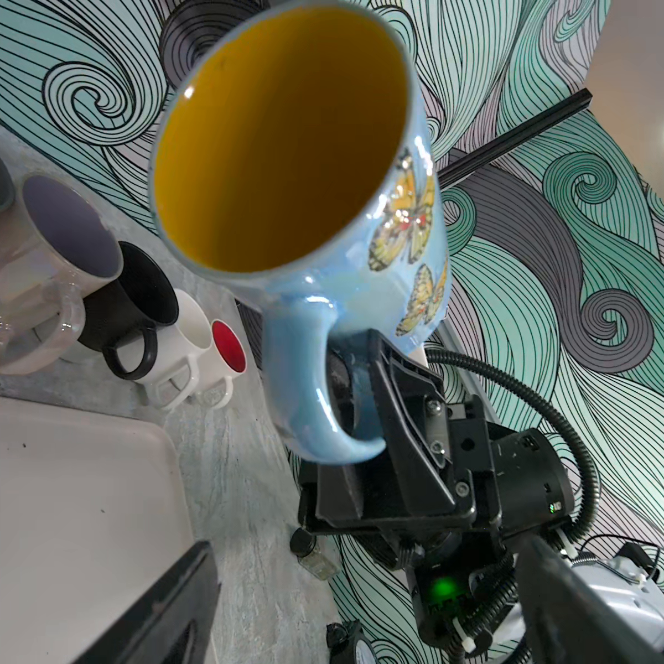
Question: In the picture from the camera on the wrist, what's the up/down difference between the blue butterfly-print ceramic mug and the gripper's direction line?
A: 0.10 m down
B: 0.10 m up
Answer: B: 0.10 m up

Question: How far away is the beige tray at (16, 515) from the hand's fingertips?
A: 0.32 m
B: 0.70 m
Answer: A: 0.32 m

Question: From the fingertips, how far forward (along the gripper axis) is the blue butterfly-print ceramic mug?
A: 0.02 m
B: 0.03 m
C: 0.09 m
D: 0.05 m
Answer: C: 0.09 m

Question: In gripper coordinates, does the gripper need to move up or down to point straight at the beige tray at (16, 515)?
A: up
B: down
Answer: B: down

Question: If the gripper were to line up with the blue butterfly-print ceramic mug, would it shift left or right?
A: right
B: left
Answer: B: left

